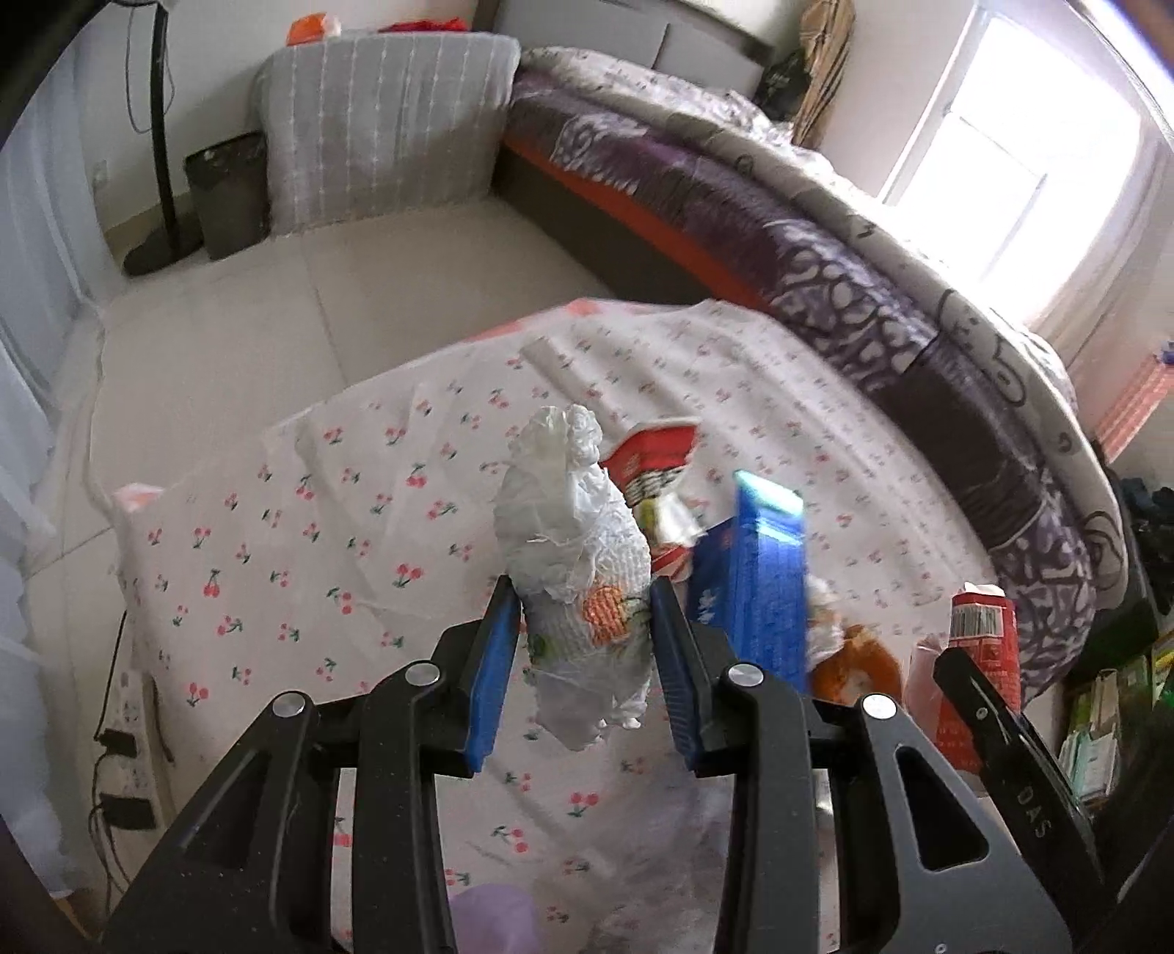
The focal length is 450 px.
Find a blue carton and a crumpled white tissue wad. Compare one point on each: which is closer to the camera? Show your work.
Blue carton: pixel (756, 580), depth ≈ 24.9 cm
Crumpled white tissue wad: pixel (577, 558), depth ≈ 10.9 cm
Compare the depths: 10.9 < 24.9
Answer: crumpled white tissue wad
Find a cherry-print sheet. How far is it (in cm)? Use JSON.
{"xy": [309, 529], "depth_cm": 23.4}
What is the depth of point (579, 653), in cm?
10.9
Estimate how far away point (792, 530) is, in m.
0.279
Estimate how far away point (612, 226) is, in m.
0.835
